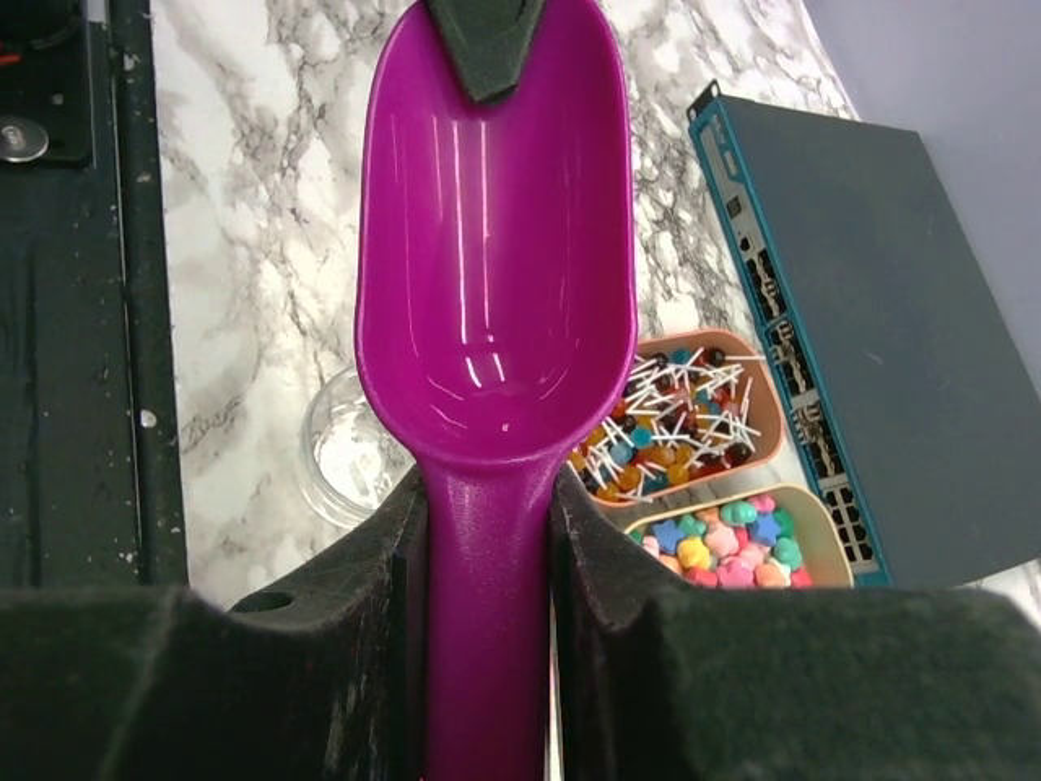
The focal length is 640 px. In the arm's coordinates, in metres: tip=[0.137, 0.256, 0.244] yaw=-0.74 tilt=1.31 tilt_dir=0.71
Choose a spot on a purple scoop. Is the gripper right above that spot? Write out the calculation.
Purple scoop: pixel (496, 324)
Where the gripper would land: (500, 478)
Offset right in the image ≈ -0.006 m
Offset up in the image ≈ 0.034 m
Image right, in the arm's axes = (cos(yaw), sin(yaw)) = (cos(-0.74), sin(-0.74)) = (0.738, -0.674)
Image up, in the arm's axes = (-sin(yaw), cos(yaw)) = (0.674, 0.738)
Move = offset right * image right + offset up * image up = -0.006 * (0.738, -0.674) + 0.034 * (0.674, 0.738) = (0.018, 0.029) m
Target = tip + move = (0.137, 0.256) + (0.018, 0.029) = (0.155, 0.285) m
Length of the move = sqrt(0.018^2 + 0.029^2) = 0.034 m
Lined up (within 0.02 m)? 0.034 >= 0.02, so no
